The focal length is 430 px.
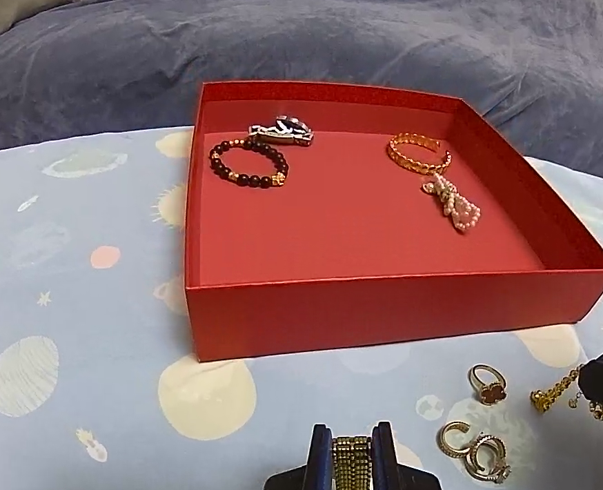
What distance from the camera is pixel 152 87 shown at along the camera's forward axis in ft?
2.464

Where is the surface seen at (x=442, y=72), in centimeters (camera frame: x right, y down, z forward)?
(26.4, -35.5, 77.5)

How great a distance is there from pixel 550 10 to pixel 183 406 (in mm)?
1456

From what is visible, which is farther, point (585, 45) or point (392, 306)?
point (585, 45)

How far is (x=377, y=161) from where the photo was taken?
0.353m

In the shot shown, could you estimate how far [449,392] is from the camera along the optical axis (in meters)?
0.191

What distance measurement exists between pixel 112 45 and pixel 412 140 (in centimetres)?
64.6

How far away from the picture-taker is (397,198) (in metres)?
0.314

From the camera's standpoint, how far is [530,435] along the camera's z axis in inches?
6.83

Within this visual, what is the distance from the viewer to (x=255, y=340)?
189 mm

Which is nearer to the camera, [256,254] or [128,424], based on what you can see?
[128,424]

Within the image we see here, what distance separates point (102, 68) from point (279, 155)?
0.606m

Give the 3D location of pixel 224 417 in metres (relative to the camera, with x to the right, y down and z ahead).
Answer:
(-0.035, 0.073, 0.173)

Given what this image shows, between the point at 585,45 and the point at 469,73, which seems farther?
the point at 585,45

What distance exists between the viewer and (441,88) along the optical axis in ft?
2.582

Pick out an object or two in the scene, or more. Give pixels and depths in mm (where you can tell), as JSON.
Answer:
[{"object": "blue-covered sofa", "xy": [319, 8], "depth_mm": 829}, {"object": "gold bangle", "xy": [419, 153]}, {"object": "pearl charm", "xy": [454, 205], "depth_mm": 297}, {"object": "red stone", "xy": [490, 390], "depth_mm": 185}, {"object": "red tray", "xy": [395, 312], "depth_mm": 192}, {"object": "dark bead bracelet", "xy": [248, 163]}]

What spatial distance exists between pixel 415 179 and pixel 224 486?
10.69 inches

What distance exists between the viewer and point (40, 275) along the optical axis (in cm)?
22.8
